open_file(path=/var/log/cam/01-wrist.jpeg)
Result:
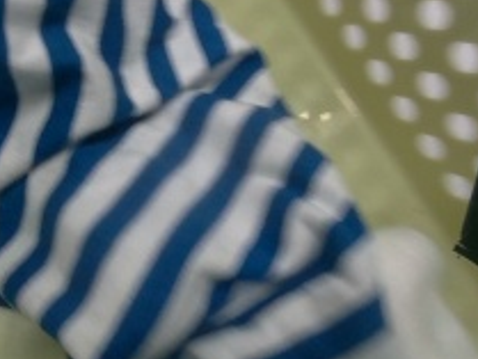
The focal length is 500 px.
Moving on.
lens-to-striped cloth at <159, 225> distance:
12.3 cm
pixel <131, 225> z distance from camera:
12.2 cm
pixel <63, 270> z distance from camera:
12.1 cm
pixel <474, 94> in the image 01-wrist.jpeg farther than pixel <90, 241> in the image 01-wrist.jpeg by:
3.0 cm
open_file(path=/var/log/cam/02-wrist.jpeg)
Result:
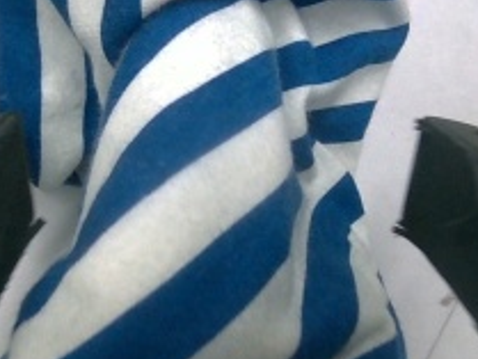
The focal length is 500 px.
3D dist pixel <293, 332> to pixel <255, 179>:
2.1 cm
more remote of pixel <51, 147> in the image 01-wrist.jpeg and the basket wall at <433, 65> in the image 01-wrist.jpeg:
The basket wall at <433, 65> in the image 01-wrist.jpeg
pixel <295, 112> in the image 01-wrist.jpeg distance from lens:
18.6 cm
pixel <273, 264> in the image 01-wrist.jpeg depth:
12.4 cm
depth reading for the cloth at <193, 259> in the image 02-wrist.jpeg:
5.9 cm
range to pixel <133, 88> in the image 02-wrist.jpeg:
7.4 cm
